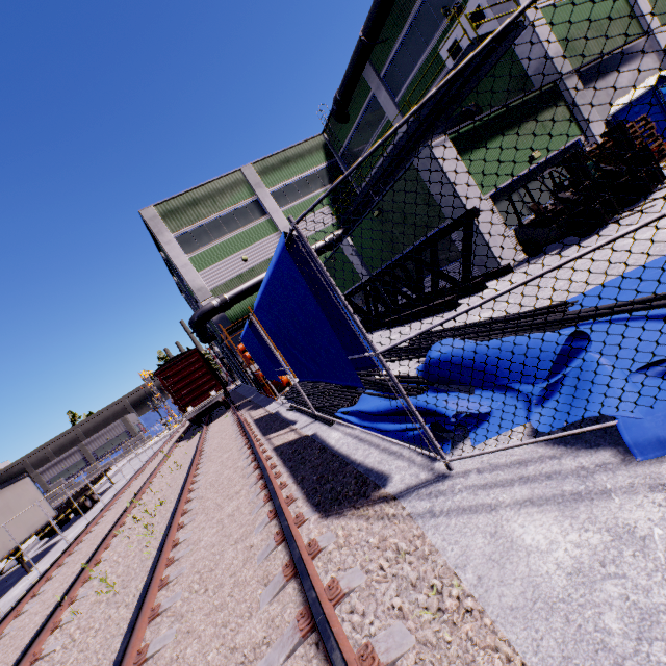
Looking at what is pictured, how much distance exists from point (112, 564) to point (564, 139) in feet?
67.0

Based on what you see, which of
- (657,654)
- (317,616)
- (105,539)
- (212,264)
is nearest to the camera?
(657,654)

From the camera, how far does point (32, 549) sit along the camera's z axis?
2117cm

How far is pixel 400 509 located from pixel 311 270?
2858mm

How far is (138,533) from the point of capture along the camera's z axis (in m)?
8.62

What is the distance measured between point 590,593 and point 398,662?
4.10ft

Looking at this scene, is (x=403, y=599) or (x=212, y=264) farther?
(x=212, y=264)

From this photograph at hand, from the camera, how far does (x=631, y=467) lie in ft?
8.21

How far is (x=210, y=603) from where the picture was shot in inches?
151

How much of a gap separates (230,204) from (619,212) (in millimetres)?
23363

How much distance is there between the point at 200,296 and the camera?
77.3 feet

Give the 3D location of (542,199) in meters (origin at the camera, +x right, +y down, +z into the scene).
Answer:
(8.21, -5.24, 13.04)

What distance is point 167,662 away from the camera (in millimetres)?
3369

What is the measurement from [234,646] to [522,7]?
5.44 metres

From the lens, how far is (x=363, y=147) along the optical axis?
2567cm

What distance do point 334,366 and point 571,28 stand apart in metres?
20.3

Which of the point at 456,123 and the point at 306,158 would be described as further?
the point at 306,158

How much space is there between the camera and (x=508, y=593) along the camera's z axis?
2.21 meters

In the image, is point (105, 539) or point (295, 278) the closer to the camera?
point (295, 278)

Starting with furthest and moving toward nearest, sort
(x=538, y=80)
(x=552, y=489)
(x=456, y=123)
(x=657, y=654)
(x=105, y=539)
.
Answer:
(x=456, y=123) > (x=538, y=80) > (x=105, y=539) > (x=552, y=489) > (x=657, y=654)

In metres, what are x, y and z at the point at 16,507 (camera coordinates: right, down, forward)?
(-15.07, 8.29, 15.84)

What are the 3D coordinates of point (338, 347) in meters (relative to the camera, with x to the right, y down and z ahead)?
(0.07, 0.16, 3.88)

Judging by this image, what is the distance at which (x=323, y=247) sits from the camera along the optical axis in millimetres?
25625
